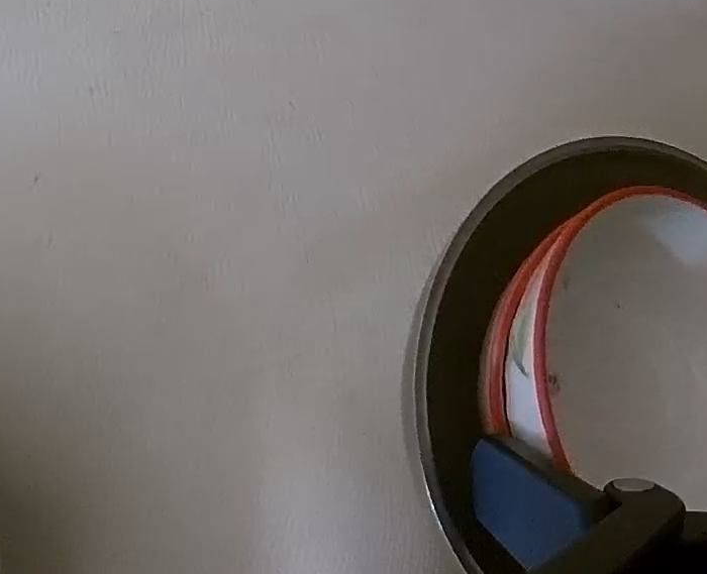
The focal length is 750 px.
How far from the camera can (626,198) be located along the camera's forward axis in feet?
0.537

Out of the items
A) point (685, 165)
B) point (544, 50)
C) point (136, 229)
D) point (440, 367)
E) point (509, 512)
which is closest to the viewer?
point (509, 512)

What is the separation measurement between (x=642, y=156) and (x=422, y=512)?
4.28 inches

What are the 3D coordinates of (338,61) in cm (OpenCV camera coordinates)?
(-0.3, -7.0, 22.6)

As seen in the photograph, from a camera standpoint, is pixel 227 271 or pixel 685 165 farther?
pixel 227 271

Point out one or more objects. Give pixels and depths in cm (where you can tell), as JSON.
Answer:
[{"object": "dark grey bowl", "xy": [450, 310], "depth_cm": 15.8}, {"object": "red-rimmed white bowl", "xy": [665, 334]}]

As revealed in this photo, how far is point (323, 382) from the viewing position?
201 mm

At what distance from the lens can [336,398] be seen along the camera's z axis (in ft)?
0.658

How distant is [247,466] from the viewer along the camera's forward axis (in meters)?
0.191

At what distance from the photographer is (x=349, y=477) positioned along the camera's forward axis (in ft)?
0.643

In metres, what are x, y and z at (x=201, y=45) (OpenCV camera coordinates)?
(-0.045, -0.074, 0.218)

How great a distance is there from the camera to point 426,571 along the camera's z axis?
7.63 inches

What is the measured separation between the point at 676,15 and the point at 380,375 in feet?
0.613

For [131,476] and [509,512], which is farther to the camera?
[131,476]

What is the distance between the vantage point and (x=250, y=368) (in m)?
0.197

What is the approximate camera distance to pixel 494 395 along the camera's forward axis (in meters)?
0.150

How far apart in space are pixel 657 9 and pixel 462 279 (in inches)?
6.91

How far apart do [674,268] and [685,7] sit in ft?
0.483
